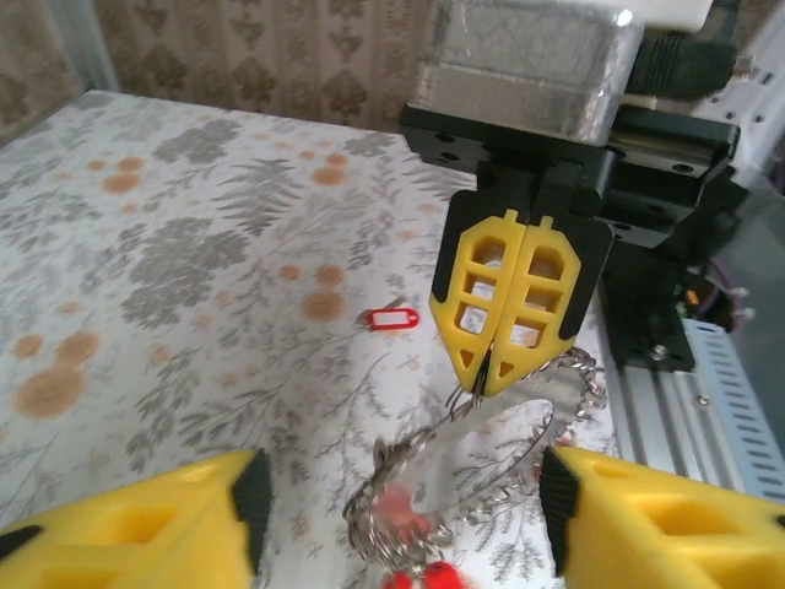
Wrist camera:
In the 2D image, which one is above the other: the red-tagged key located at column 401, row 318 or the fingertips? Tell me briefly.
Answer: The red-tagged key located at column 401, row 318 appears above the fingertips in the 2D image.
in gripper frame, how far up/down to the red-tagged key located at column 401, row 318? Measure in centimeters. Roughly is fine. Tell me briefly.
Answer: Shift 14 centimeters down.
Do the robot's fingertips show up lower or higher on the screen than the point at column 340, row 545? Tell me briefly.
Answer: The robot's fingertips are higher in the 2D image.
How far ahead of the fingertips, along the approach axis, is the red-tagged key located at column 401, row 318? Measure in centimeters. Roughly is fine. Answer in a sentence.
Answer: The remaining forward travel before the fingers are even with the red-tagged key located at column 401, row 318 is 31 centimeters.
